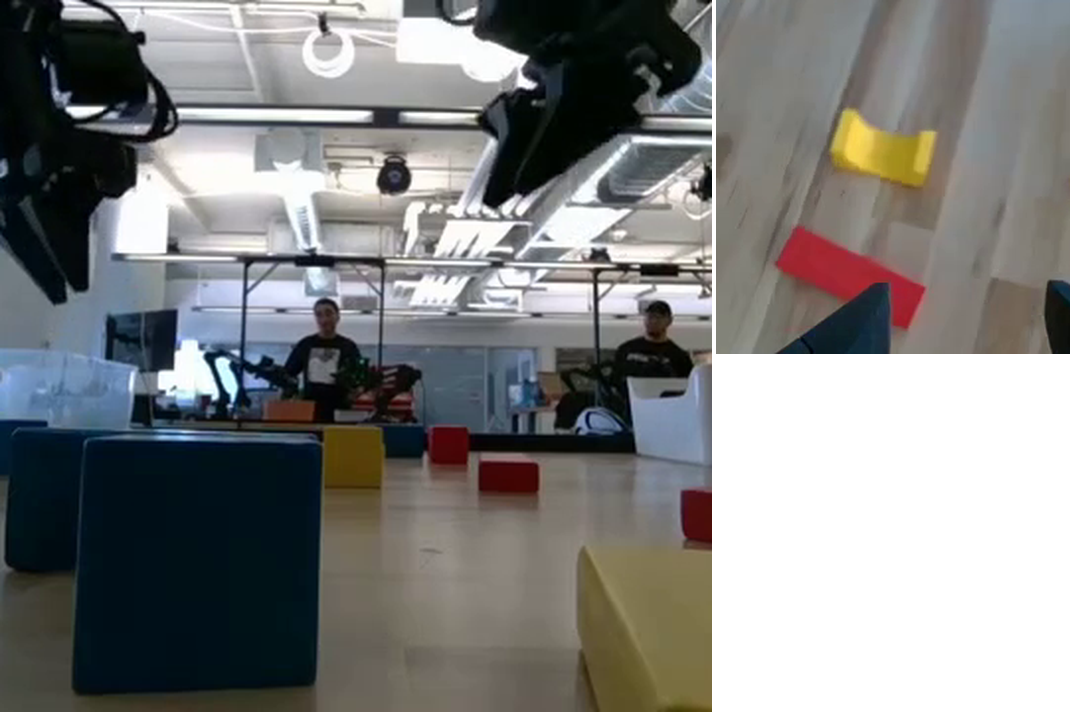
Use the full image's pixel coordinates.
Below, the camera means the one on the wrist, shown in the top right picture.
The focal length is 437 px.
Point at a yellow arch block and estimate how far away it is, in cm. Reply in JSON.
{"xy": [885, 148], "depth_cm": 29.6}
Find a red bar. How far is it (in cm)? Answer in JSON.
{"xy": [850, 276], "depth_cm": 27.0}
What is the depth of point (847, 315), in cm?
8.6
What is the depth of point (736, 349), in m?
0.264
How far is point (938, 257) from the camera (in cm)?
29.3
